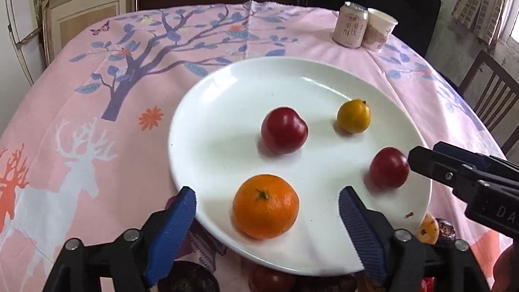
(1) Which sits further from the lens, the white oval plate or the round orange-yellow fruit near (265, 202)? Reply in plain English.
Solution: Of the round orange-yellow fruit near (265, 202) and the white oval plate, the one with the larger depth is the white oval plate.
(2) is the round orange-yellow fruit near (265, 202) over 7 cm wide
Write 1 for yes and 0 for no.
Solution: 0
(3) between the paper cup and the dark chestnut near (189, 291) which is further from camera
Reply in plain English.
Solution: In this photo, of the paper cup and the dark chestnut near (189, 291), the more distant one is the paper cup.
